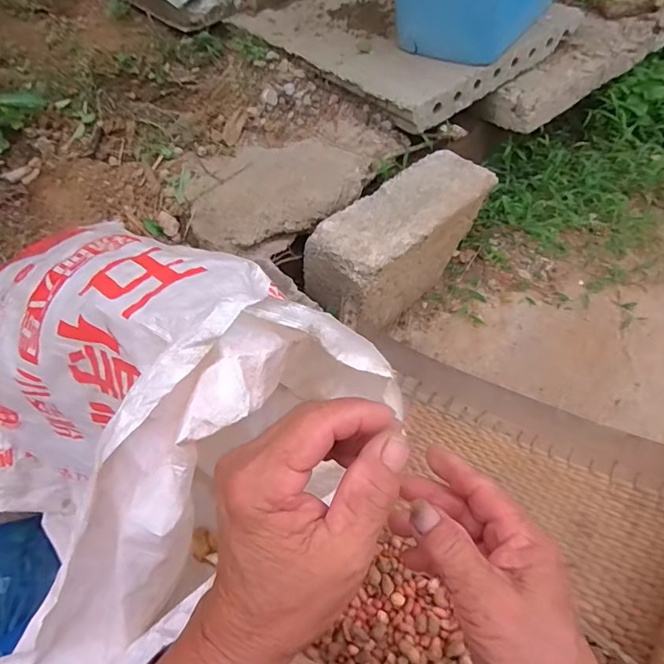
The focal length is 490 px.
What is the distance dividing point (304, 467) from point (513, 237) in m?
0.939

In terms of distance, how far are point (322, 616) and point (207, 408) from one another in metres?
0.140

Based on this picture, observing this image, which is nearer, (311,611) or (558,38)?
(311,611)

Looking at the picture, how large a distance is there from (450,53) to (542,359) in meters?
0.605

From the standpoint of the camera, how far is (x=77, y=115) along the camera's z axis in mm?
975

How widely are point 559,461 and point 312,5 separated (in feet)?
3.787

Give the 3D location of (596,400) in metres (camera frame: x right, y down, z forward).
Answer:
(0.442, 0.114, 0.814)

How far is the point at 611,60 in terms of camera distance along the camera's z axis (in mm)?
1037

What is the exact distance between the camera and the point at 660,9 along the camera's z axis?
108.2 cm

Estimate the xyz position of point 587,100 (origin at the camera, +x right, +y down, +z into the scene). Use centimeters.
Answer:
(56.3, -51.2, 107.5)

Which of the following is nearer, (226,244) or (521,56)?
(226,244)

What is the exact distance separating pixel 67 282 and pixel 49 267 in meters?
0.050

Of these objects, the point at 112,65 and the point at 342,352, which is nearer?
the point at 342,352

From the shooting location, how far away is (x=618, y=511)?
555 millimetres

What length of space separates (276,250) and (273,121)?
32.2cm

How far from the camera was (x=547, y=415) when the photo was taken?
62.4 centimetres

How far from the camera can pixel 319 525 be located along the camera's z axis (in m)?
0.196

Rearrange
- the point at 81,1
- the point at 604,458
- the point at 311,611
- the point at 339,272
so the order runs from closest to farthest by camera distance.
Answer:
the point at 311,611
the point at 604,458
the point at 339,272
the point at 81,1

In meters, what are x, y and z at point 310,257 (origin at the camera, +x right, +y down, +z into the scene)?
(-0.035, -0.122, 0.799)

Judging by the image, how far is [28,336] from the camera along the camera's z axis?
41.3 cm

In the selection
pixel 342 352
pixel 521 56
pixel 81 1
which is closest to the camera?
pixel 342 352

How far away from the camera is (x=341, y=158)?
0.878 m

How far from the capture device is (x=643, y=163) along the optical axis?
106.3cm
